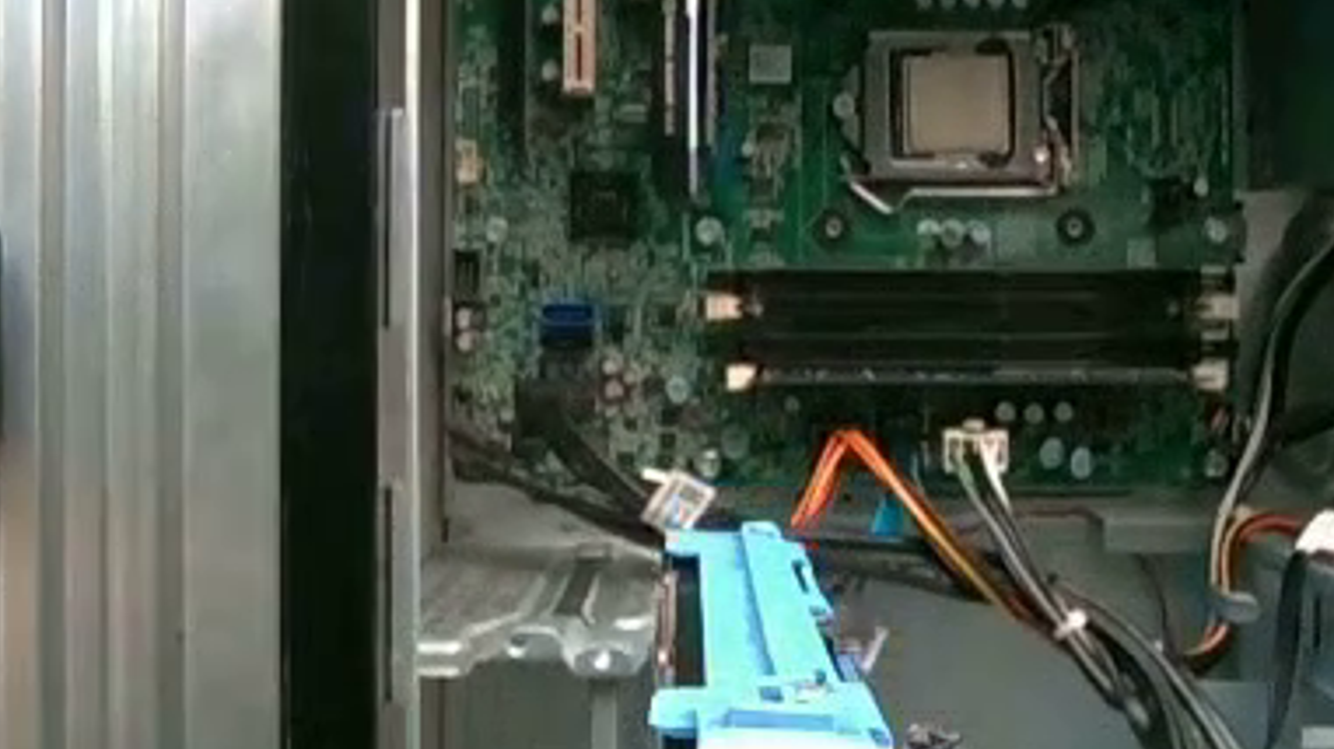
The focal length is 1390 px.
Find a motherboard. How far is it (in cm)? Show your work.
Location: (845, 96)
Edge pixels: (457, 101), (1234, 111)
Apparent size = sqrt((1234 - 457)^2 + (111 - 101)^2) = 777 px
Real size: about 24.3 cm
Depth = focal length * real size / apparent size = 1390 * 24.3 / 777 = 43.5 cm
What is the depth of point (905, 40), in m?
0.427
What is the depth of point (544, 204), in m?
0.433
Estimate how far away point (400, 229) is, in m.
0.282
